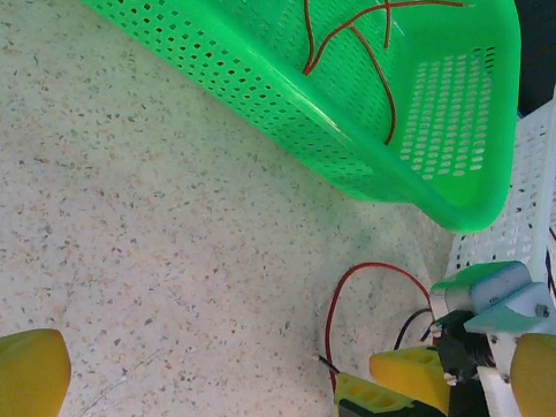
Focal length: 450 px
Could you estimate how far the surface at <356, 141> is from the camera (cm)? Approximately 22.1 centimetres.
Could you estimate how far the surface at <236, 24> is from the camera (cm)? Approximately 18.5 centimetres.
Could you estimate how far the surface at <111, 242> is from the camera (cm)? Approximately 23.8 centimetres.
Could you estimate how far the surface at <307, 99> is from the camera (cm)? Approximately 20.4 centimetres.
